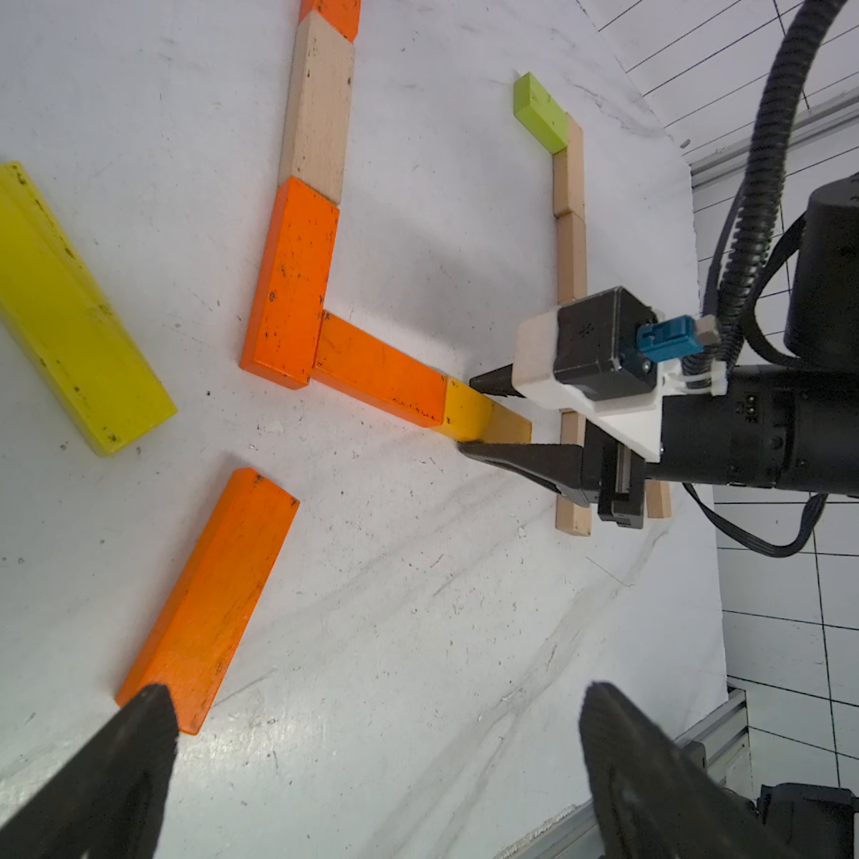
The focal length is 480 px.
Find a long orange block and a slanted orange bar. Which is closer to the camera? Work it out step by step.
Long orange block: pixel (207, 613), depth: about 17.7 cm
Slanted orange bar: pixel (359, 365), depth: about 24.0 cm
Compare the depths: 17.7 < 24.0
Closer to the camera: long orange block
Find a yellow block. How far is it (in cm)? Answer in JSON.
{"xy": [11, 240], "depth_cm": 14.7}
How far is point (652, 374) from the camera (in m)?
0.18
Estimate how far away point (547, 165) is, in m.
0.42
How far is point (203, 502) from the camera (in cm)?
19.5
